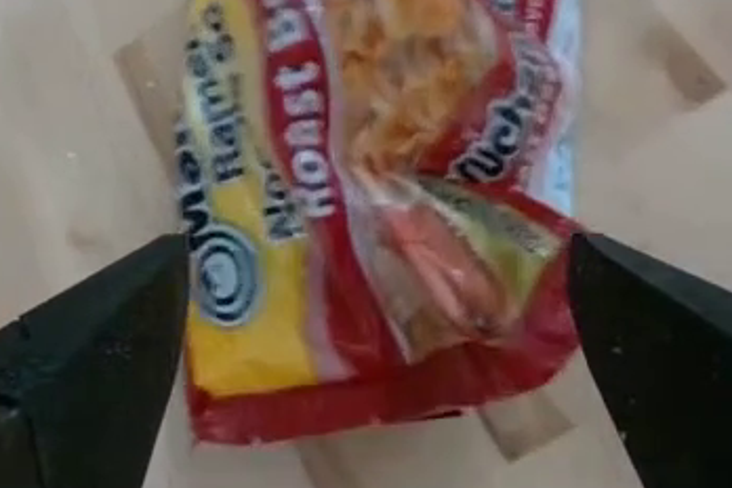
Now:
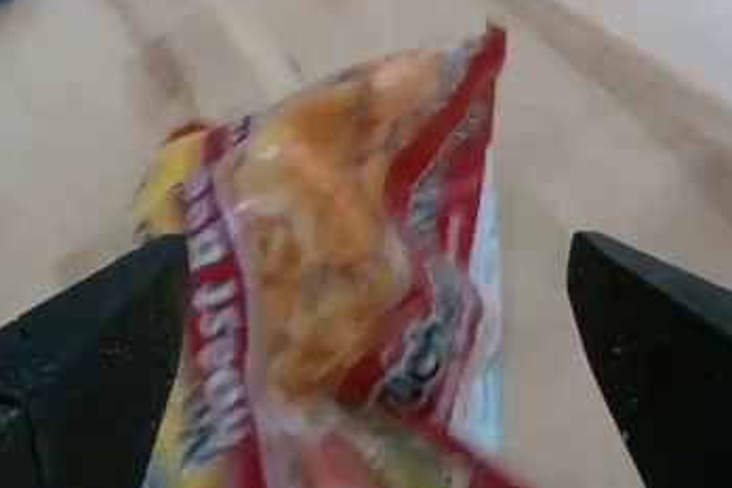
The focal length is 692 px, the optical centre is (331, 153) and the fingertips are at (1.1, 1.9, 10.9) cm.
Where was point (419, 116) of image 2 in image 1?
out of view
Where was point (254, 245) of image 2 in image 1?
[334, 23]
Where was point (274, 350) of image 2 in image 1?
[358, 127]
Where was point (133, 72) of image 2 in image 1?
out of view
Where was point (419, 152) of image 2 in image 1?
out of view
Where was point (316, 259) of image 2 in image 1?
[401, 35]
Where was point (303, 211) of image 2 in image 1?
out of view
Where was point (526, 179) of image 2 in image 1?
out of view
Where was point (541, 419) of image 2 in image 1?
[614, 186]
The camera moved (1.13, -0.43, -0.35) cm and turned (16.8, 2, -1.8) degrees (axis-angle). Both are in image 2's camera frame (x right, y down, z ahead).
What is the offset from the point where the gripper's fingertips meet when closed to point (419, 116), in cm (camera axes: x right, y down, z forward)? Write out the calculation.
Same point in image 1: out of view, so can't triangulate
Depth ≈ 14.2 cm
Right of the camera = (x - centre x) × depth / focal length = (419 - 331) × 14.2 / 692 = 1.8 cm
Down from the camera = (y - centre y) × depth / focal length = (116 - 153) × 14.2 / 692 = -0.8 cm
Offset = (right, down, depth) - fingertips = (1.8, -0.8, 14.2) - (1.1, 1.9, 10.9) = (0.7, -2.7, 3.3) cm
Between the fingers? no
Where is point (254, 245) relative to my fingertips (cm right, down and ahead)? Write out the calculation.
Same point in image 1: (334, 23)
Lens distortion: small
Without the rotation = (334, 23) rotated by (-16.8, -2, 1.8) degrees = (311, 227)
Disparity in x = 311 - 254 = 57 px
Pixels from centre = 311 - 331 = -20 px
Depth = (focal length × move right - pixels from centre × move ahead) / disparity = (692 × 1.13 - (-20) × (-0.35)) / 57 = (781.96 - 7) / 57 = 774.96 / 57 = 13.6 cm
Right of the camera = (x - centre x) × depth / focal length = (254 - 331) × 13.6 / 692 = -1.5 cm
Down from the camera = (y - centre y) × depth / focal length = (245 - 153) × 13.6 / 692 = 1.8 cm
Offset = (right, down, depth) - fingertips = (-1.5, 1.8, 13.6) - (1.1, 1.9, 10.9) = (-2.6, -0.1, 2.7) cm
Between the fingers? no
